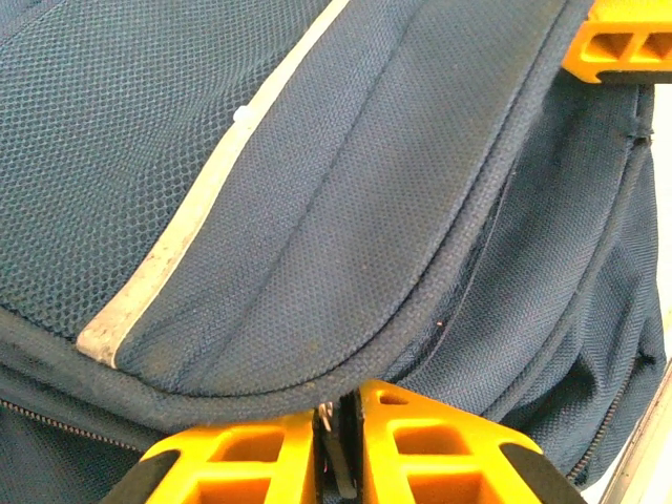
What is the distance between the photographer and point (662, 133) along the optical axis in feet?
1.00

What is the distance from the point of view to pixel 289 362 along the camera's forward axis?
68 mm

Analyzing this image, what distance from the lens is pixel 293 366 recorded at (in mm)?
68

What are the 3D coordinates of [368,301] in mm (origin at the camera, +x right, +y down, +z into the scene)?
(6, 9, 72)

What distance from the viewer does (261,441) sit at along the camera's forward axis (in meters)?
0.07

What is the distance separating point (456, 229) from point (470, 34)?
0.140ft

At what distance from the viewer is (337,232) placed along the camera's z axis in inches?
3.11

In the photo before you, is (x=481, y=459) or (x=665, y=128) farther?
(x=665, y=128)

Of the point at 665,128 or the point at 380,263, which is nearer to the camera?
the point at 380,263

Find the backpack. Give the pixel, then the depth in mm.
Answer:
[316, 210], 81 mm

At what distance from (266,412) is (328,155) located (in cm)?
5.0

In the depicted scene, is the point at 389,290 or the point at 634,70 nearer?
the point at 389,290

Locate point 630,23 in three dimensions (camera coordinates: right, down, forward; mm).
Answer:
(67, -51, 92)

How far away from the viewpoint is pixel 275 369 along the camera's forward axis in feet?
0.22

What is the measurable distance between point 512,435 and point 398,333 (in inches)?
0.95

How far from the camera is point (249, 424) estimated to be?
0.07 metres

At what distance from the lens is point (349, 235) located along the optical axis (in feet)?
0.26

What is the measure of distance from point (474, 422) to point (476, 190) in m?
0.04
